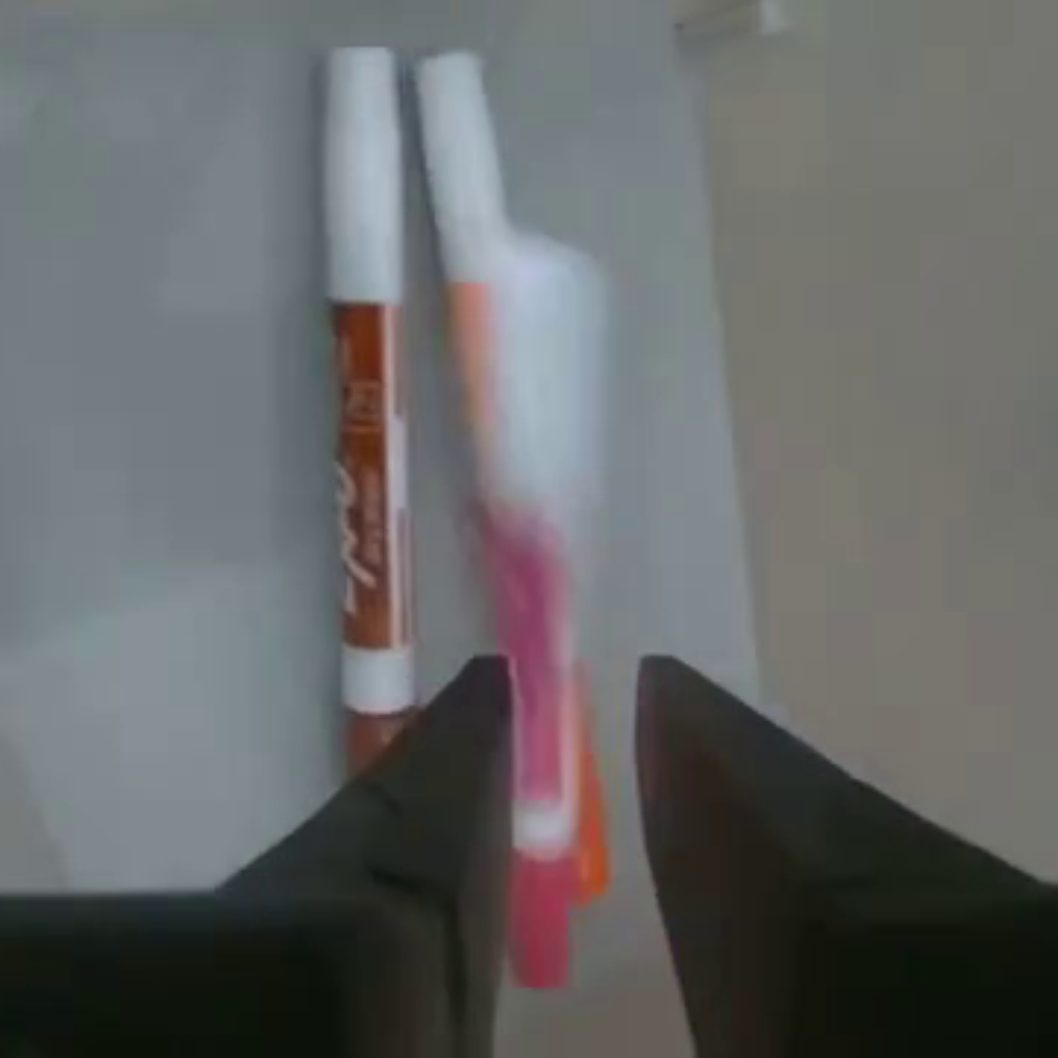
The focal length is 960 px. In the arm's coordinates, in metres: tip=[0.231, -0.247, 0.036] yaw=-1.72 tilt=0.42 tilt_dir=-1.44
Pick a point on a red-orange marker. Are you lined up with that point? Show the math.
Red-orange marker: pixel (362, 383)
Where the gripper would land: (430, 579)
Error right in the image ≈ -0.013 m
Error up in the image ≈ 0.032 m
Image right, in the arm's axes = (cos(yaw), sin(yaw)) = (cos(-1.72), sin(-1.72)) = (-0.149, -0.989)
Image up, in the arm's axes = (-sin(yaw), cos(yaw)) = (0.989, -0.149)
Move = error right · image right + error up · image up = -0.013 · (-0.149, -0.989) + 0.032 · (0.989, -0.149) = (0.034, 0.008) m
New position = tip + move = (0.231, -0.247) + (0.034, 0.008) = (0.265, -0.239) m
Distance to move = √(0.034² + 0.008²) = 0.035 m
Lined up (within 0.02 m)? 0.035 ≥ 0.02, so no
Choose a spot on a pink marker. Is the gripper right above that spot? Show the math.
Pink marker: pixel (542, 559)
Where the gripper would land: (430, 579)
Error right in the image ≈ 0.018 m
Error up in the image ≈ 0.003 m
Image right, in the arm's axes = (cos(yaw), sin(yaw)) = (cos(-1.72), sin(-1.72)) = (-0.149, -0.989)
Image up, in the arm's axes = (-sin(yaw), cos(yaw)) = (0.989, -0.149)
Move = error right · image right + error up · image up = 0.018 · (-0.149, -0.989) + 0.003 · (0.989, -0.149) = (0.000, -0.018) m
New position = tip + move = (0.231, -0.247) + (0.000, -0.018) = (0.231, -0.265) m
Distance to move = √(0.000² + (-0.018)²) = 0.018 m
Lined up (within 0.02 m)? 0.018 < 0.02, so yes
